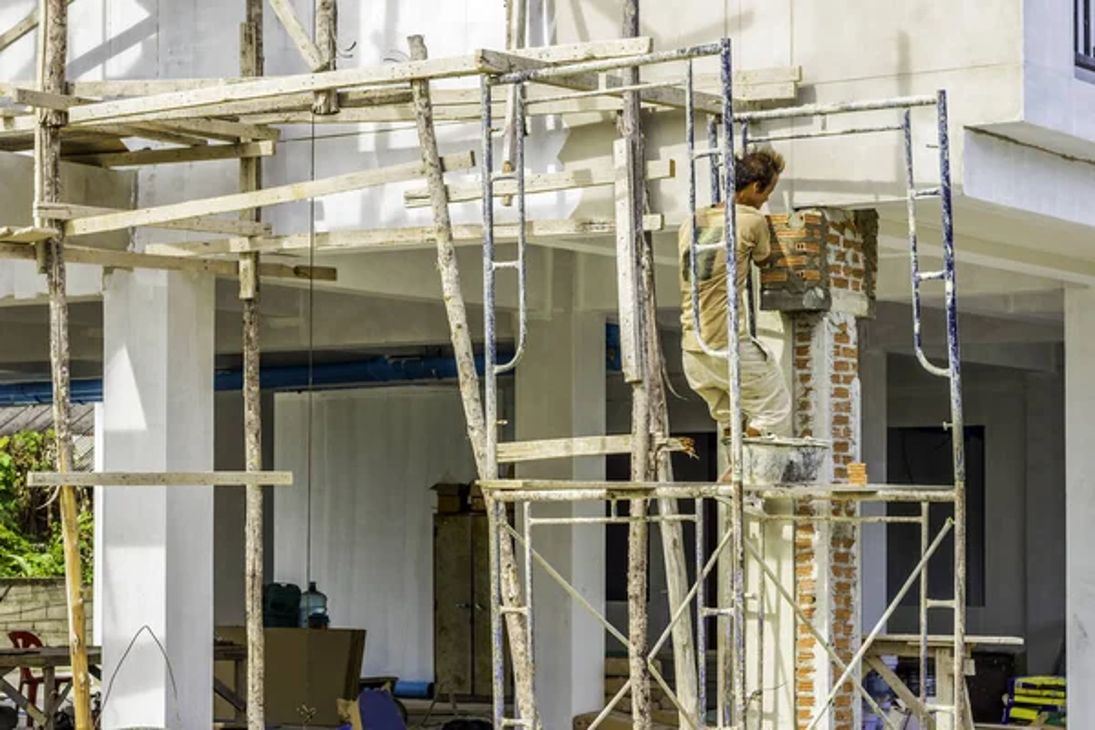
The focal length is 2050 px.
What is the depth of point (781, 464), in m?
8.406
